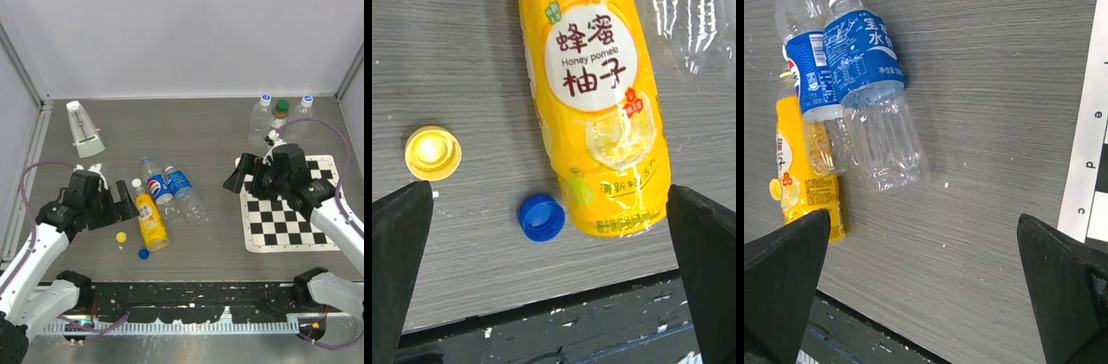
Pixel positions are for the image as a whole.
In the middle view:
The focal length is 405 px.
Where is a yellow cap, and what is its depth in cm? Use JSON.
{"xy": [432, 152], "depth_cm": 23.2}
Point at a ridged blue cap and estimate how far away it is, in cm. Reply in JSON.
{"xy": [542, 216], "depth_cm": 28.0}
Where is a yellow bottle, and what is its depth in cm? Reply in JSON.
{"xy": [593, 75], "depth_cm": 20.3}
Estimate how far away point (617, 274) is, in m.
0.34
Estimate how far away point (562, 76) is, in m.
0.20
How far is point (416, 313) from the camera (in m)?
0.27
